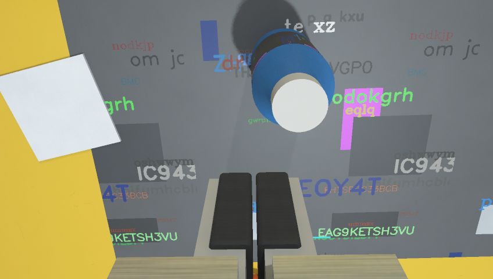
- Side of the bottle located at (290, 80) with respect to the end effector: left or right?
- Right, that's it.
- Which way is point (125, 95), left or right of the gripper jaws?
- Left, as far as I can tell.
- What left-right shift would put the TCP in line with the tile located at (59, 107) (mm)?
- Roughly 159 mm left.
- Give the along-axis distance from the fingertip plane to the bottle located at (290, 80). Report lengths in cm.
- 11.2 cm along the approach axis.
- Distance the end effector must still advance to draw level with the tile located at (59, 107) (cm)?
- Estimated 21.5 cm.
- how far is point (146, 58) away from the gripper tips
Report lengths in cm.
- About 23.3 cm from point (146, 58).
